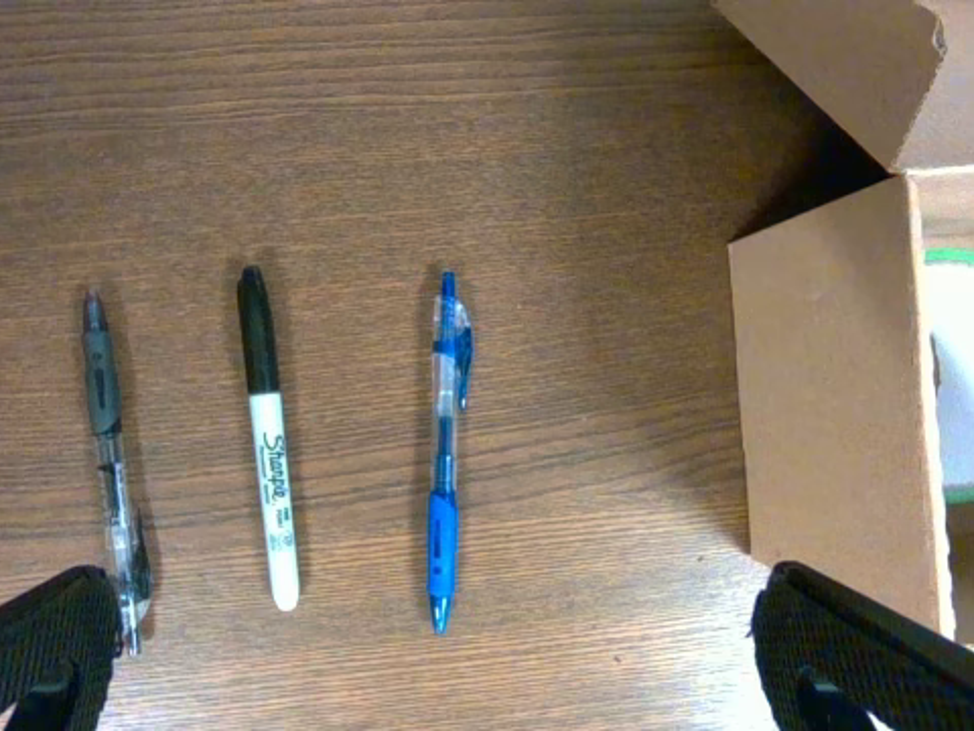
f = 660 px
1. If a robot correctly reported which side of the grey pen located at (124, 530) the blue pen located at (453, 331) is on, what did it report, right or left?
Right
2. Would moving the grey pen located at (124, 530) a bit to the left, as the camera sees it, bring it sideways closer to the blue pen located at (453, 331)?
No
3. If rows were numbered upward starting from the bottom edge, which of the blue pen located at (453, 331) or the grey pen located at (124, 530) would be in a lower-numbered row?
The grey pen
